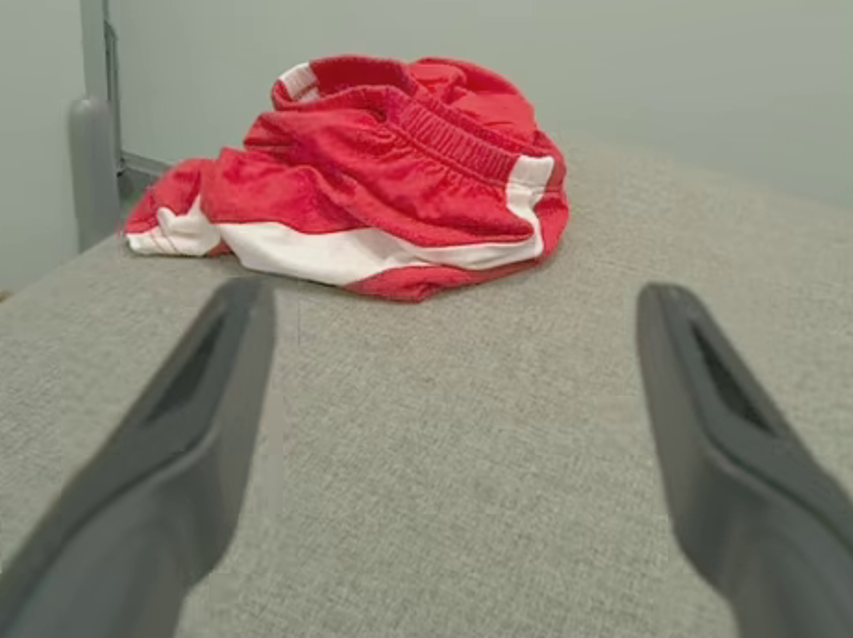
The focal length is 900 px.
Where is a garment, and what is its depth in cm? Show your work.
Pixel: (372, 176)
Edges: (165, 172), (562, 183)
Apparent span = √((562 − 165)² + (183 − 172)²) = 397 px
Actual span ≈ 18.3 cm
Distance from the camera = focal length × actual span ÷ apparent span = 900 × 18.3 ÷ 397 = 41.5 cm
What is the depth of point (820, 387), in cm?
33.7
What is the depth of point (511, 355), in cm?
33.4
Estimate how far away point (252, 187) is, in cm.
38.3
